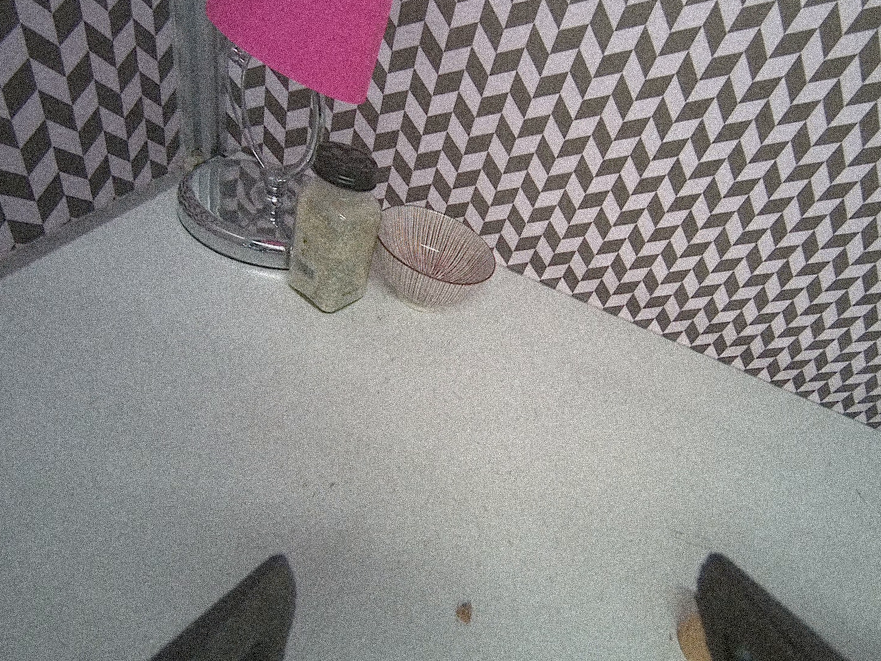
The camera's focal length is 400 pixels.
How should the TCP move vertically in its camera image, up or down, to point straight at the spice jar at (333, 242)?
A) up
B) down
A) up
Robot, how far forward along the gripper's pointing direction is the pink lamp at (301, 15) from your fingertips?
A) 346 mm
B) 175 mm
B) 175 mm
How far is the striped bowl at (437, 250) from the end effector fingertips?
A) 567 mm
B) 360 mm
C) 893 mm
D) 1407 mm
B) 360 mm
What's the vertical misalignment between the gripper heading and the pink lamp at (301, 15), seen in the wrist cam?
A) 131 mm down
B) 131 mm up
B) 131 mm up
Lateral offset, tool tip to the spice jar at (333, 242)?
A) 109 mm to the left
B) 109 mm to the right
A) 109 mm to the left
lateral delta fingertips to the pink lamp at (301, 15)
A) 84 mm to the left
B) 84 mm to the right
A) 84 mm to the left
